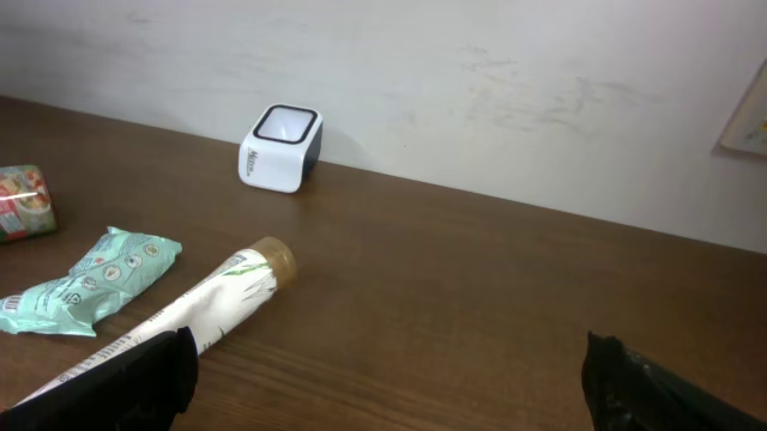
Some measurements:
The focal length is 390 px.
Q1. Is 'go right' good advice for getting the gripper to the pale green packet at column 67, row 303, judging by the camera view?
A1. no

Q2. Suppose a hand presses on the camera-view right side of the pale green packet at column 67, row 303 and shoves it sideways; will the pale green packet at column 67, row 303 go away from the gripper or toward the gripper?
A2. away from the gripper

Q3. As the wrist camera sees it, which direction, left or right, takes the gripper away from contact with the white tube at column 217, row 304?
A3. right

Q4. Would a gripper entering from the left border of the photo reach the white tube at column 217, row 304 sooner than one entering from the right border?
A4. yes

